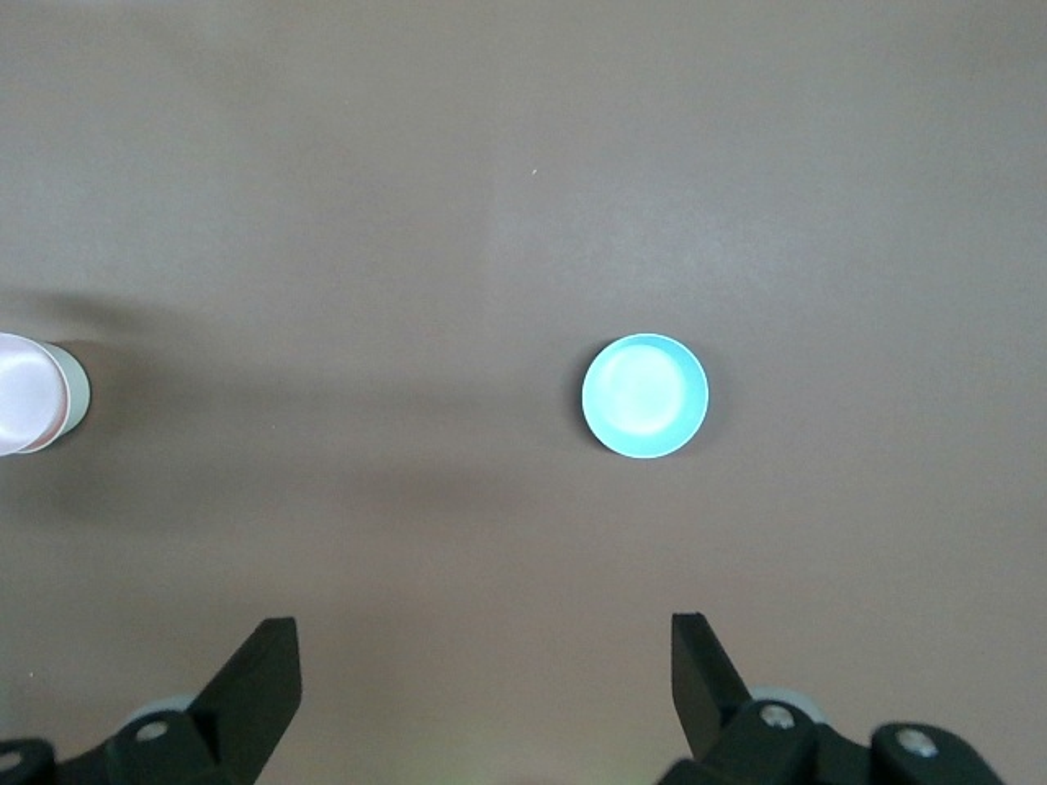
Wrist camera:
The estimated width of the blue bowl near 648,399 is 4.8 inches.
The blue bowl near 648,399 is at a depth of 24.7 inches.
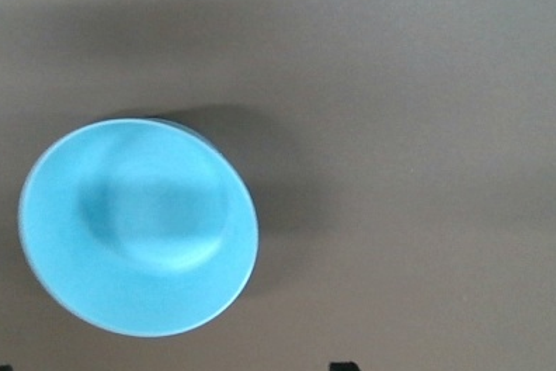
The blue bowl near 138,248 is at a depth of 12.4 inches.
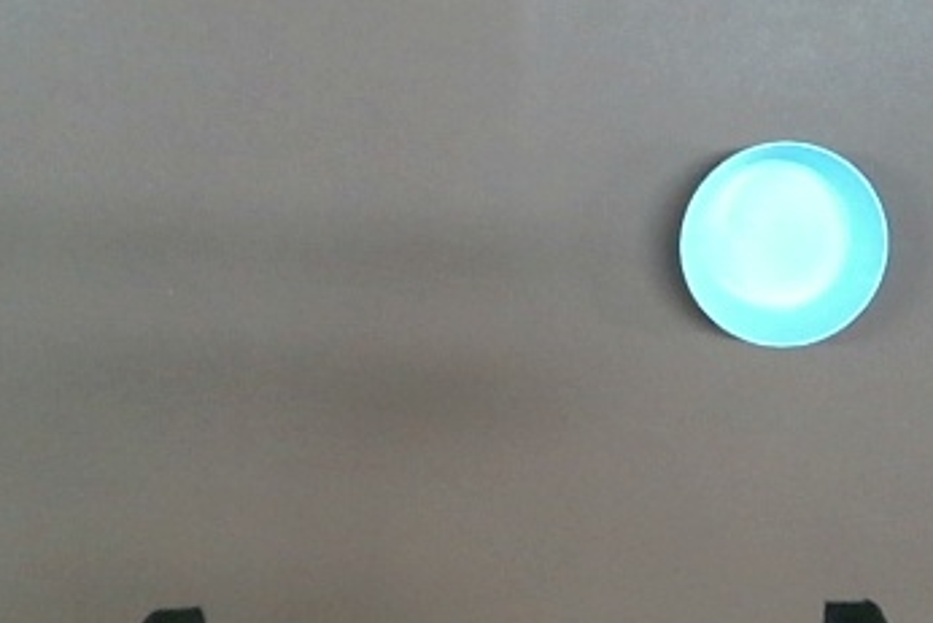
The blue bowl near 788,246 is at a depth of 24.7 inches.
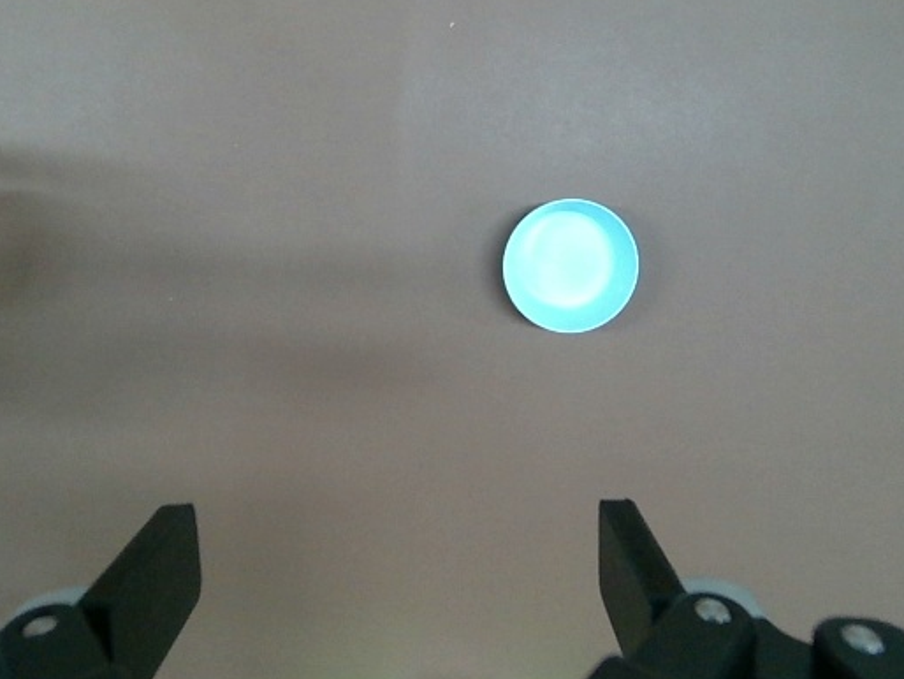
The blue bowl near 574,266 is at a depth of 24.7 inches.
